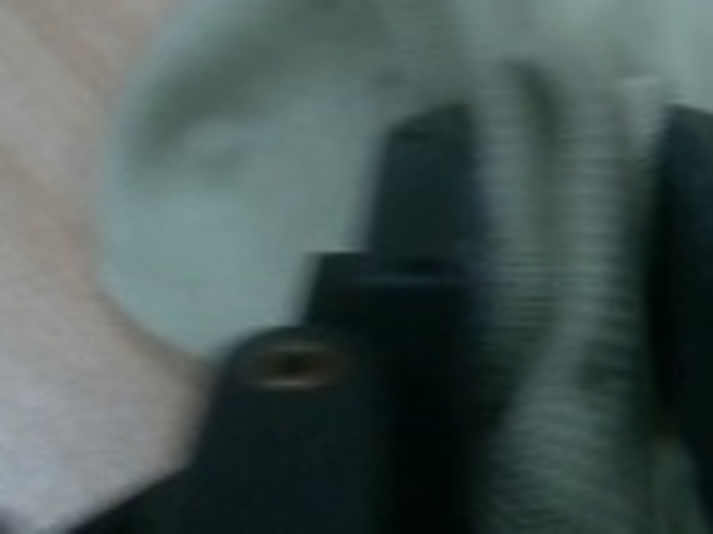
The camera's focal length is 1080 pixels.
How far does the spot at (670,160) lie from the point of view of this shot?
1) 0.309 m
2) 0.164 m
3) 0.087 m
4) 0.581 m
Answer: 3) 0.087 m
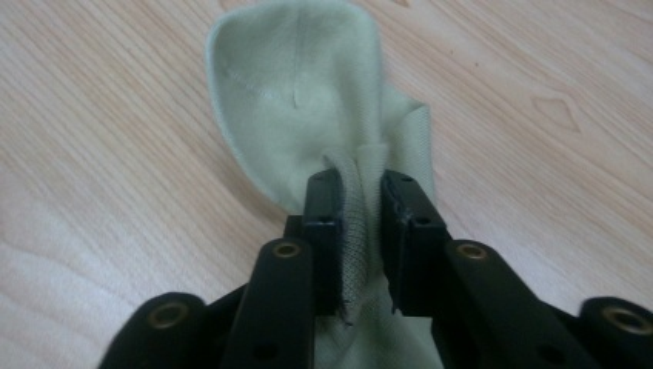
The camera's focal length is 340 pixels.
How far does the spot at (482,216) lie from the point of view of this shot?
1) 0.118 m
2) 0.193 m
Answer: 1) 0.118 m
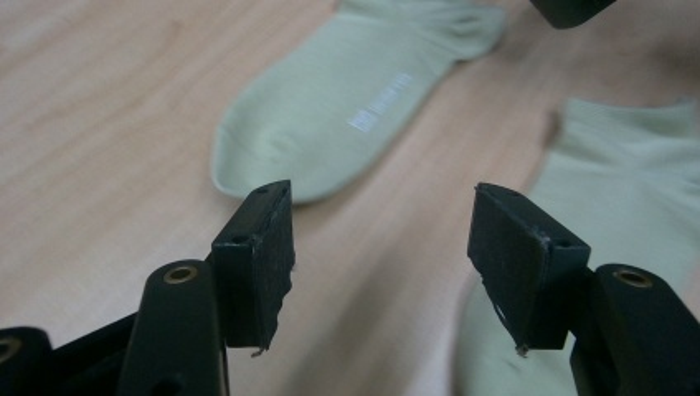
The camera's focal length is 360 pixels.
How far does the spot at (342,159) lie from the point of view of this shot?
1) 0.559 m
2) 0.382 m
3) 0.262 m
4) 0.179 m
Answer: 4) 0.179 m
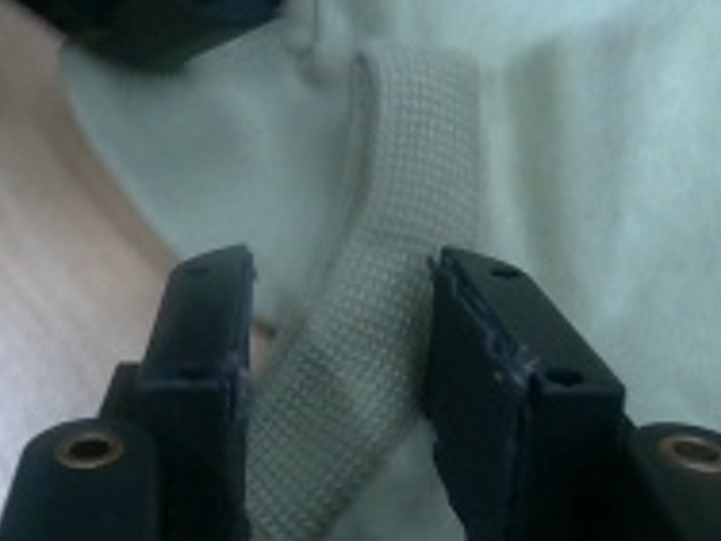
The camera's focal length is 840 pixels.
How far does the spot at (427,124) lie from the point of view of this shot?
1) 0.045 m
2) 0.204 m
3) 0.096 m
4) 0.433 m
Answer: 3) 0.096 m
